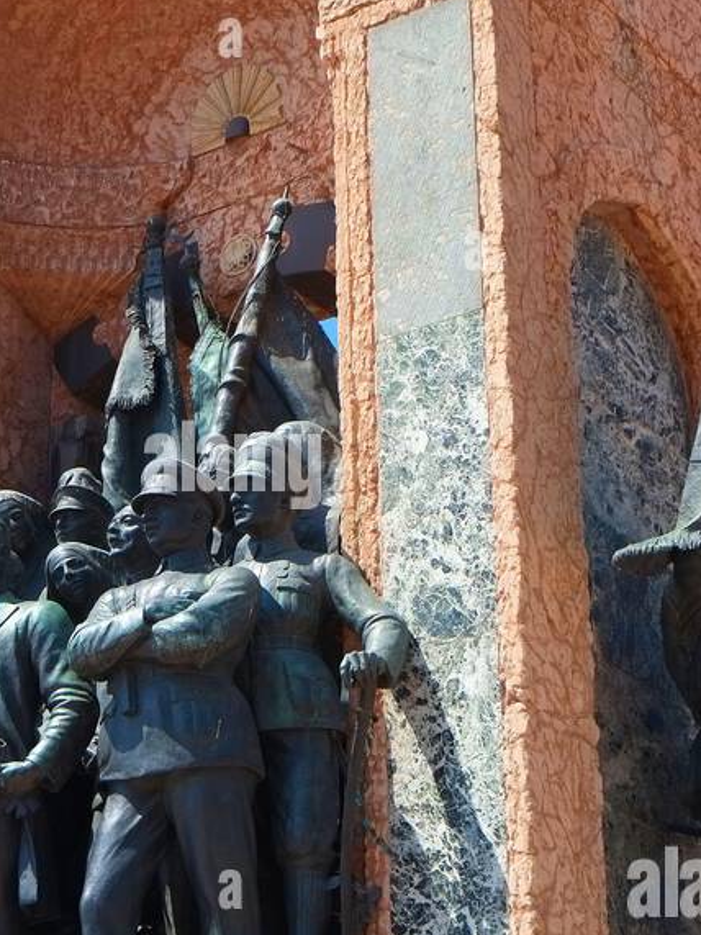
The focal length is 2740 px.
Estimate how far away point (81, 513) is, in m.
9.523
